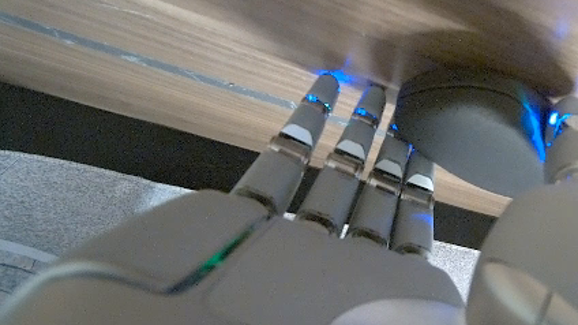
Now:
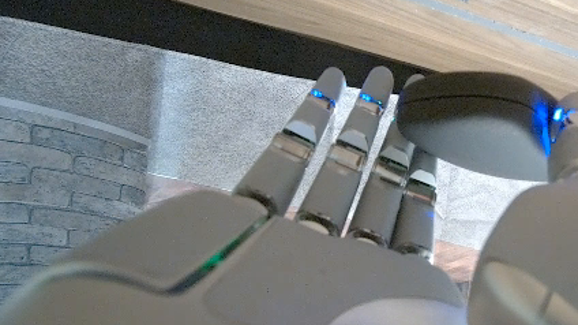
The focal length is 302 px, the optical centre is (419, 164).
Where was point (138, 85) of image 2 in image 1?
[117, 219]
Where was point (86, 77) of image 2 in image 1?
[67, 209]
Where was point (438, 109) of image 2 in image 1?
moved
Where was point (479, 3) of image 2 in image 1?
hidden
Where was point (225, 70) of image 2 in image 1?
hidden
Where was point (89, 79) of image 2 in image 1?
[68, 212]
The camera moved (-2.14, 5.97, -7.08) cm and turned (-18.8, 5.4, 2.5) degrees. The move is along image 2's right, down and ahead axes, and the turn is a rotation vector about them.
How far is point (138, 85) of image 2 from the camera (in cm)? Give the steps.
Match in image 1: (117, 219)
Lens distortion: small, but non-square pixels can throw off triangulation
Estimated depth ≈ 40.1 cm
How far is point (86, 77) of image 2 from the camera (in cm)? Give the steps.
Match in image 1: (67, 209)
Lens distortion: small, but non-square pixels can throw off triangulation
Estimated depth ≈ 38.7 cm
